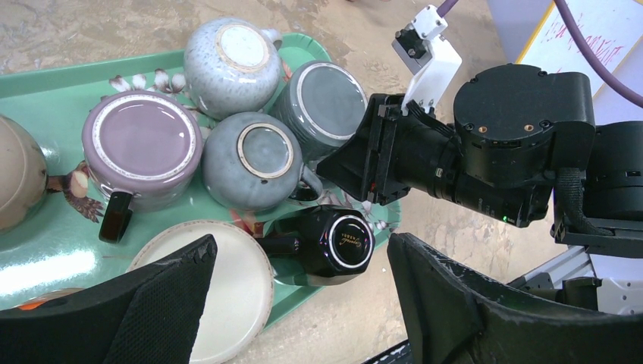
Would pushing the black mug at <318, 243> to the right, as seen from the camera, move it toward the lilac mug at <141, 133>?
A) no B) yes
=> A) no
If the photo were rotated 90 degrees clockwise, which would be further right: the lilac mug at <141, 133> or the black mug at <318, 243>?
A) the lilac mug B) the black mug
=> A) the lilac mug
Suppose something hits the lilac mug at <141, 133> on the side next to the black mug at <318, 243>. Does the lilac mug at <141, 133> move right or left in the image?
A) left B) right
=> A) left
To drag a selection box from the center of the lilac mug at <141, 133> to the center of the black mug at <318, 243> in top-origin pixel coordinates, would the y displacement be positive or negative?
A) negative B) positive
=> B) positive
